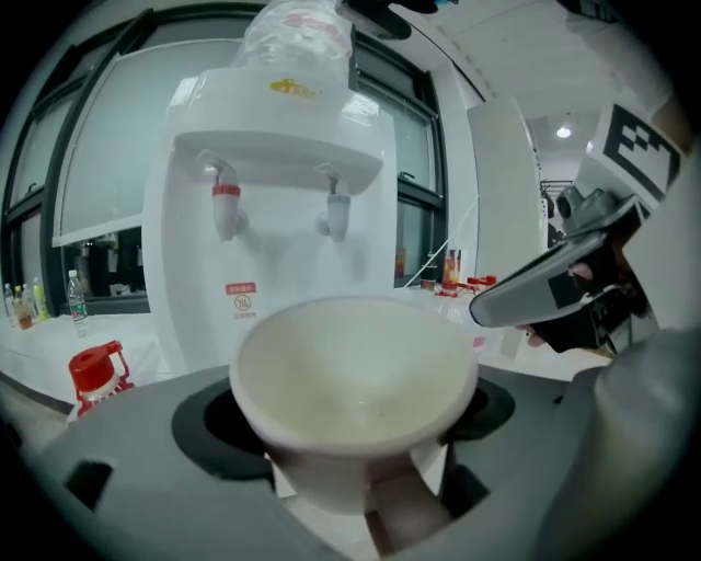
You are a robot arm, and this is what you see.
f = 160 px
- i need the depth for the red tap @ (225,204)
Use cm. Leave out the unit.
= 10.9
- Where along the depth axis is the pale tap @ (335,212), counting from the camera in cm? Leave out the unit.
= 15.7
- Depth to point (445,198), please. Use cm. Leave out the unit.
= 112.5
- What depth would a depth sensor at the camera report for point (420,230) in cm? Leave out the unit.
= 133.1
